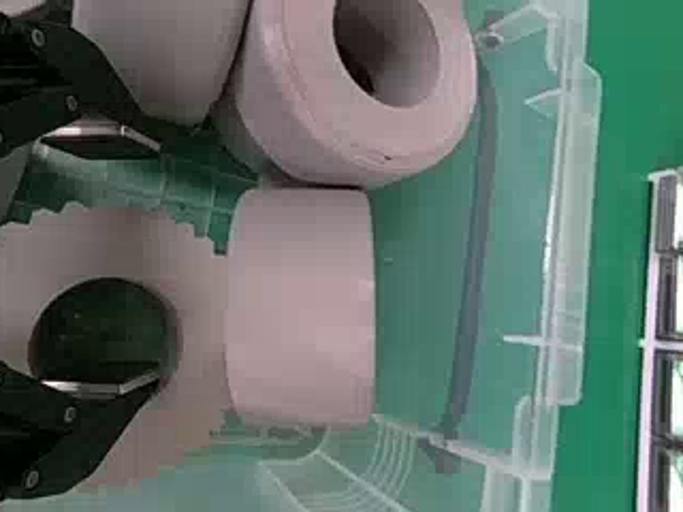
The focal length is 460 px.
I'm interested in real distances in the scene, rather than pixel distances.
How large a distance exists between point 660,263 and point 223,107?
405 millimetres

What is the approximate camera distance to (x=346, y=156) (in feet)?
0.54

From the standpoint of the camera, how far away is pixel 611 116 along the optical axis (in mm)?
414

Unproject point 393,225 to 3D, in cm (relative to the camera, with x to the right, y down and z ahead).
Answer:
(2.8, -1.6, 24.5)

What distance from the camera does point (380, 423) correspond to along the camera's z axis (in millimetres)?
218

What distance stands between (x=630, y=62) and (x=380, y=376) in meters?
0.41

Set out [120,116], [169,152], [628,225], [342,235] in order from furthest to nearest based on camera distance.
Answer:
[628,225] > [169,152] > [342,235] > [120,116]

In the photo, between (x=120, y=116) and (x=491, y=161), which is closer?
(x=120, y=116)

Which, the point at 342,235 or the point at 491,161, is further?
the point at 491,161

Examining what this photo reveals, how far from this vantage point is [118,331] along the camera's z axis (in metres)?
0.21

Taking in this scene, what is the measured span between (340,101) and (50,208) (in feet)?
0.46

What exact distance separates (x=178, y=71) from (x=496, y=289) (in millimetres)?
140

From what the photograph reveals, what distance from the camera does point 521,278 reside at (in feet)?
0.55

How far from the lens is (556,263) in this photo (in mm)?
162

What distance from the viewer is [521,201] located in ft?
0.57

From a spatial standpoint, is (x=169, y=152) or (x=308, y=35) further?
(x=169, y=152)

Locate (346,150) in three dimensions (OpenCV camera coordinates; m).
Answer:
(0.002, -0.037, 0.164)

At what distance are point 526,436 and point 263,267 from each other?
0.11 metres

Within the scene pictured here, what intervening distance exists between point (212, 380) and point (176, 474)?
54 mm

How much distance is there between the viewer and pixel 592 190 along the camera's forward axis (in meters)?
0.18

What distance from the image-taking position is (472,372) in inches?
7.03

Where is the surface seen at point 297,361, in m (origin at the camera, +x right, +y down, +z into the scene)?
(-0.014, 0.035, 0.151)

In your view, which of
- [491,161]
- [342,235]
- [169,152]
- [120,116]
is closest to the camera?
[120,116]
